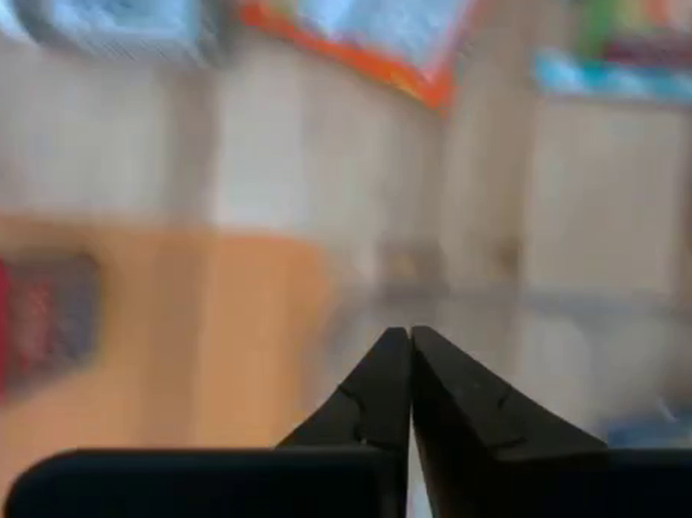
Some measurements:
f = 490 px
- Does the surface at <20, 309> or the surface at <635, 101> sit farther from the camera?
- The surface at <635, 101>.
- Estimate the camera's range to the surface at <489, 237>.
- Roughly 269 mm.
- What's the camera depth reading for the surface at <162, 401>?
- Roughly 272 mm.
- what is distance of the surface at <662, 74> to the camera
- Roughly 254 mm.
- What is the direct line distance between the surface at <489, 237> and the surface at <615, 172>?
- Roughly 81 mm.
